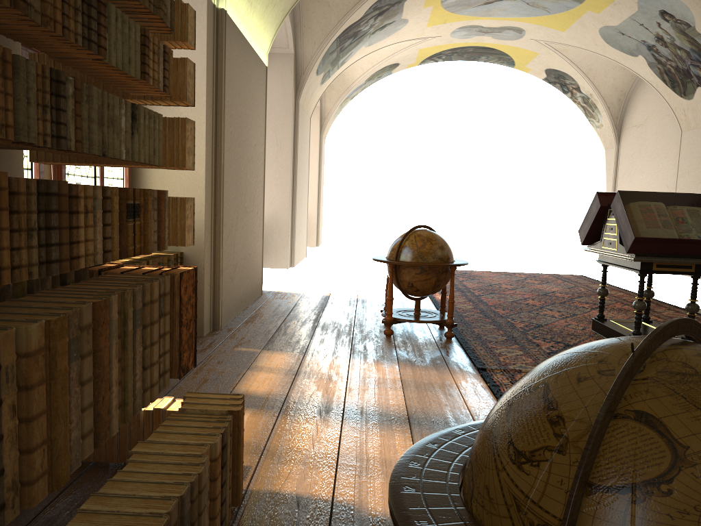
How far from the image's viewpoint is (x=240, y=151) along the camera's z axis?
28.5 ft

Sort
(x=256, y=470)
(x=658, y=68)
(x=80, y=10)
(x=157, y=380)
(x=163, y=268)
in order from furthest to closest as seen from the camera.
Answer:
(x=658, y=68)
(x=256, y=470)
(x=163, y=268)
(x=157, y=380)
(x=80, y=10)

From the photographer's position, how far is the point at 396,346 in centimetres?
732

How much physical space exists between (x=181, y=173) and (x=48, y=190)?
18.1 feet

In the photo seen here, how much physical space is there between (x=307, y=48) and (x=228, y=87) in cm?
756

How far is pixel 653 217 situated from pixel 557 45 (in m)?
15.1

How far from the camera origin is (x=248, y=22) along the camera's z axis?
28.9 feet

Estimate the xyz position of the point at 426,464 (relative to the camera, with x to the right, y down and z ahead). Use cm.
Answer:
(21, 51, 165)

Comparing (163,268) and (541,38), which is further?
(541,38)

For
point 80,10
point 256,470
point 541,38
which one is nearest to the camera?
point 80,10

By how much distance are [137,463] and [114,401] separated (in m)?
0.29

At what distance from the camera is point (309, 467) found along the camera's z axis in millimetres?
3872

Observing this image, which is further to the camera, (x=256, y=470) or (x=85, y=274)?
(x=256, y=470)

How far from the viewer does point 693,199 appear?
7.34m

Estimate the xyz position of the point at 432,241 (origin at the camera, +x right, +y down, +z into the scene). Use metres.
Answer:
(1.06, -0.43, 7.78)

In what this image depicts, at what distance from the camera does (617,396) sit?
1.21m

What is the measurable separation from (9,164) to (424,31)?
17891mm

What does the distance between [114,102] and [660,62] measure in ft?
60.0

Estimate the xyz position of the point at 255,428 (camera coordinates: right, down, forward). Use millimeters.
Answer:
(-703, 1136, 4501)

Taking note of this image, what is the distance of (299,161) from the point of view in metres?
16.0

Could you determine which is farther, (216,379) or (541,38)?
(541,38)

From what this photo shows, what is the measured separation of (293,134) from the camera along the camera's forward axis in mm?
15151

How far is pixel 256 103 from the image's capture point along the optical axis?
9704 mm
